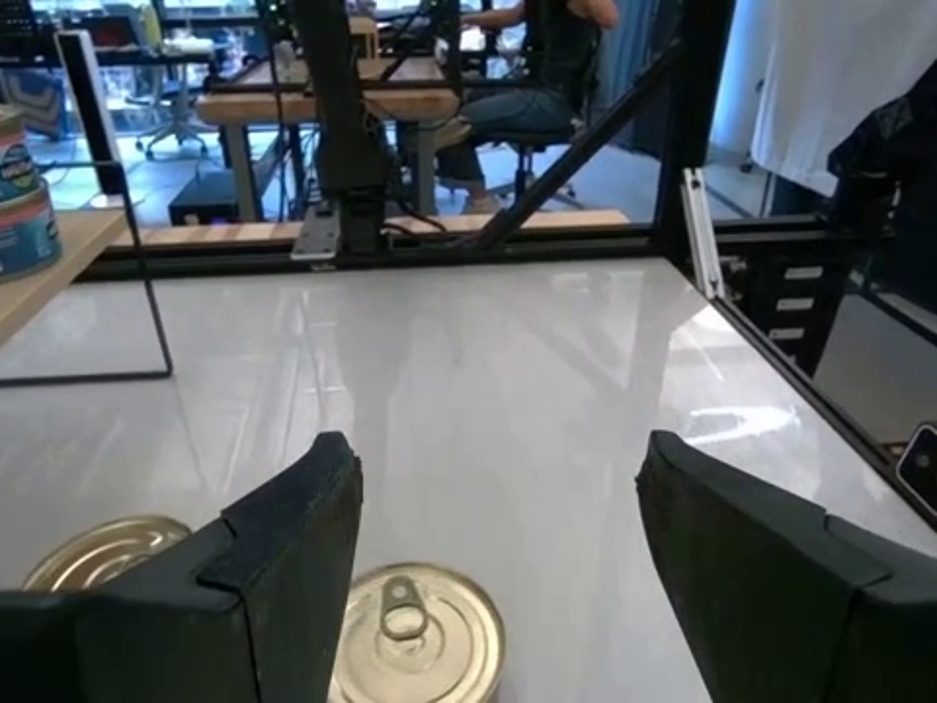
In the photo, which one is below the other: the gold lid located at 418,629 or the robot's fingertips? the gold lid located at 418,629
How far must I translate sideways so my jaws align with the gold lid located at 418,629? left 2.0 centimetres
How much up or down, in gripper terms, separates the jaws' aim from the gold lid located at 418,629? down 15.5 centimetres
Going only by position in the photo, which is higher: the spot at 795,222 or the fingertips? the spot at 795,222
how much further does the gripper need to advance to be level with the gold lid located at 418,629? 12.7 centimetres
